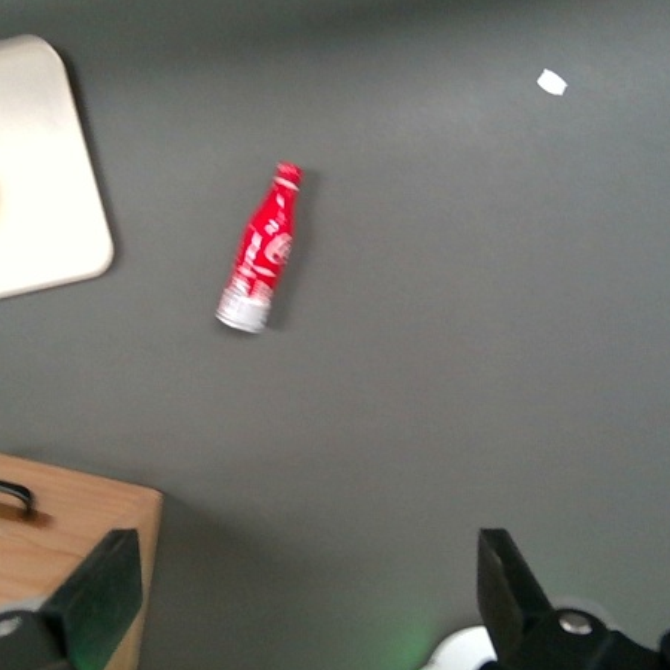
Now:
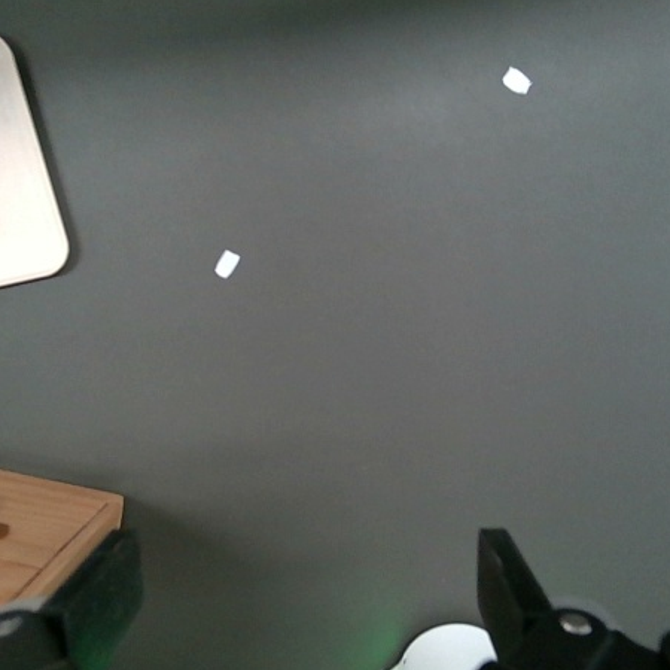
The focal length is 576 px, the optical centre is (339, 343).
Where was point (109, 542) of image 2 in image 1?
on the gripper
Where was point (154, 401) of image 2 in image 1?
[192, 398]
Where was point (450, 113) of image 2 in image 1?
[485, 116]
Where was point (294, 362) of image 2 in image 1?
[329, 361]
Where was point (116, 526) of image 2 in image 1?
[154, 521]
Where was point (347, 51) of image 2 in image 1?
[384, 56]
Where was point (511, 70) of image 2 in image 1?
[546, 72]
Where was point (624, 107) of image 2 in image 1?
[662, 107]
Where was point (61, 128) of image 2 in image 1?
[108, 134]
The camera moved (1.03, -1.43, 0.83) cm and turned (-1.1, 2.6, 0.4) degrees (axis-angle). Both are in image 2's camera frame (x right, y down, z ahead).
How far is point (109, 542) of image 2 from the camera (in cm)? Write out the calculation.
Same point in image 1: it moves with the camera, so can't triangulate
Depth by eye: about 13.2 cm
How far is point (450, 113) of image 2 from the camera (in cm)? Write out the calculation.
Same point in image 1: (485, 116)
Lens distortion: small
With the camera's turn undone = (485, 116) rotated by (1.1, -2.6, -0.4) degrees = (457, 105)
Shift in y = 105 - 113 = -8 px, too small to triangulate
Depth by eye: about 62.9 cm
